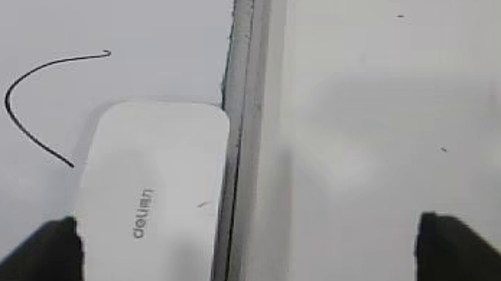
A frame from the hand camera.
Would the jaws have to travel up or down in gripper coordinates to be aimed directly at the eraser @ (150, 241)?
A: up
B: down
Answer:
B
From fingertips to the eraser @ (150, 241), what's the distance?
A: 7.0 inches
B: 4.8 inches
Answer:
A
